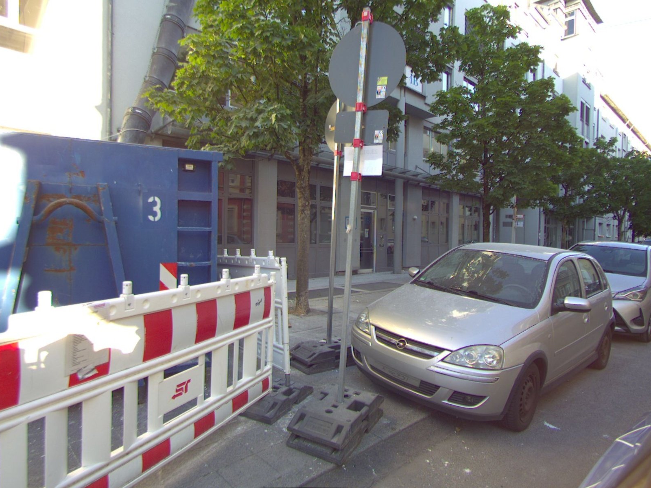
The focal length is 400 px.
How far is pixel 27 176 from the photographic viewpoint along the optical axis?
2.88 meters

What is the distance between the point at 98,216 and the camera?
3.00 meters

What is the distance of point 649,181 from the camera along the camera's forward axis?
1039 inches

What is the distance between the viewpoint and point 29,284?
9.57 feet

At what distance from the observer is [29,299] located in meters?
2.93

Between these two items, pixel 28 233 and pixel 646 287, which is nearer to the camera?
pixel 28 233

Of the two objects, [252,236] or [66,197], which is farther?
[252,236]

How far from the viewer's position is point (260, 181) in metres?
11.2

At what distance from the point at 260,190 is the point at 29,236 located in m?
8.57

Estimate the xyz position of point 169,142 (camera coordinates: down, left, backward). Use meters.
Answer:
(-2.33, 3.74, -9.47)

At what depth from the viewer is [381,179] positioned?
15.5 m

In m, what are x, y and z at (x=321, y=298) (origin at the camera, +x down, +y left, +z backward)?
(1.12, 0.10, -8.69)

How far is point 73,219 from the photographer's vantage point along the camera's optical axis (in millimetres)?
3040

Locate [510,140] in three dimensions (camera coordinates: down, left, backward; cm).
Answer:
(-289, -534, -1194)

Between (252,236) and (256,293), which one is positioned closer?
(256,293)

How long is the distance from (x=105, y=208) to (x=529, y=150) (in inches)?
455

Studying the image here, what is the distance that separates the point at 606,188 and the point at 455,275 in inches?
1063

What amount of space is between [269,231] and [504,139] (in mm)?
7258

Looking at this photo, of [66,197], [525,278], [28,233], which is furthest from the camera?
[525,278]

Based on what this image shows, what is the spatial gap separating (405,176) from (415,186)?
2583 millimetres

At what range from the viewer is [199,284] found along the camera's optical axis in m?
3.73

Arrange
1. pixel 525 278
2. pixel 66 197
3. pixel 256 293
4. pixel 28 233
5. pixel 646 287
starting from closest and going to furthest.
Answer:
pixel 28 233 < pixel 66 197 < pixel 525 278 < pixel 646 287 < pixel 256 293

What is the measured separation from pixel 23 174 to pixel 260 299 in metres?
5.75
